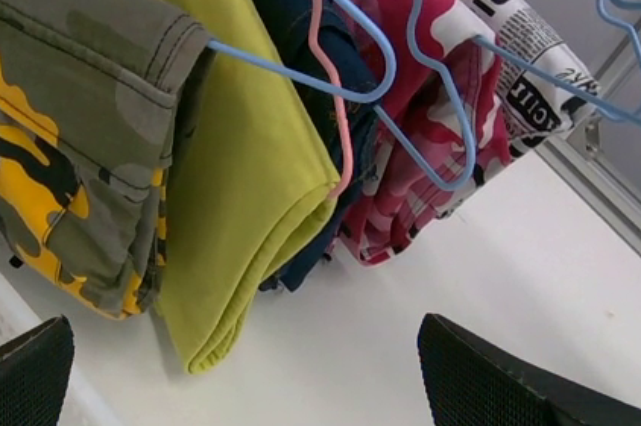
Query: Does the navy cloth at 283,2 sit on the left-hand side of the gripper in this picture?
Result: no
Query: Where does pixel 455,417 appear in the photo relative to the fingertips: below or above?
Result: below
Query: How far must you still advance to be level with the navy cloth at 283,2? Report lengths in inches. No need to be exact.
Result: 10 in
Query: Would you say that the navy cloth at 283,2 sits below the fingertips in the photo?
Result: no
